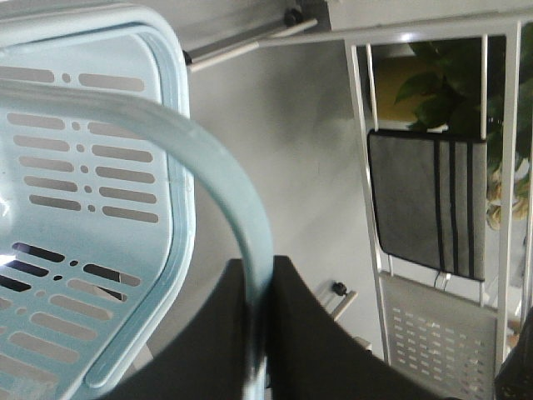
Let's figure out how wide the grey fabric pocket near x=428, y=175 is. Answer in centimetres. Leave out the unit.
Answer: 30.2
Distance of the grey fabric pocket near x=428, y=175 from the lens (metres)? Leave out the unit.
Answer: 1.070
